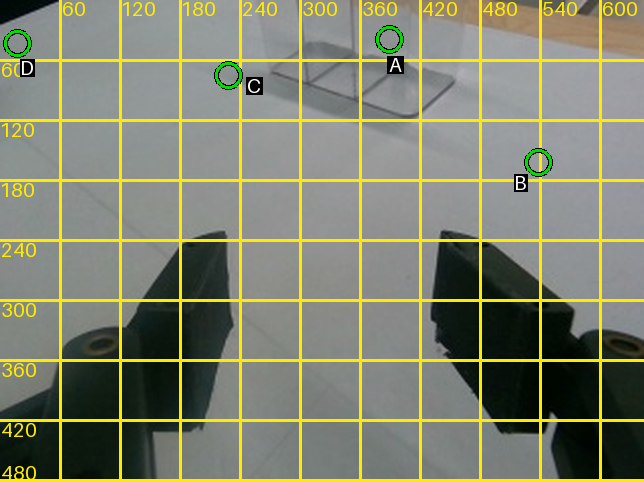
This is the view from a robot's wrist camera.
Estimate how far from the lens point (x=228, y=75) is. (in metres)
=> 0.34 metres
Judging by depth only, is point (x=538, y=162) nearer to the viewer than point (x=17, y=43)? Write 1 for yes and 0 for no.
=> 1
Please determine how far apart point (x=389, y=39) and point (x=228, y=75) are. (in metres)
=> 0.14 metres
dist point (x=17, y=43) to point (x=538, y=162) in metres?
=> 0.49 metres
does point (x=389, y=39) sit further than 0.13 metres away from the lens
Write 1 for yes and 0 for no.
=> 1
